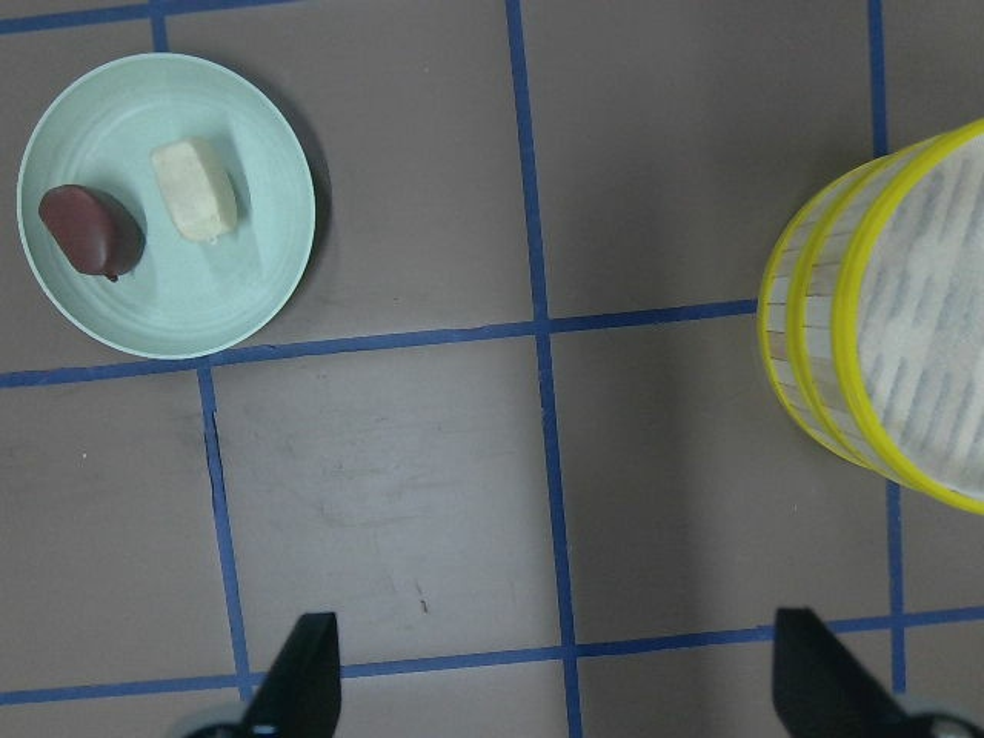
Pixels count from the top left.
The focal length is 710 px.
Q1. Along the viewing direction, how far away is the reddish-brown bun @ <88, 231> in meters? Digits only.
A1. 0.457

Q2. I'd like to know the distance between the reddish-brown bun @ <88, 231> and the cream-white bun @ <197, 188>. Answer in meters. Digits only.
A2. 0.079

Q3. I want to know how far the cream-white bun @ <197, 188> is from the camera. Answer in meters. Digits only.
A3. 0.450

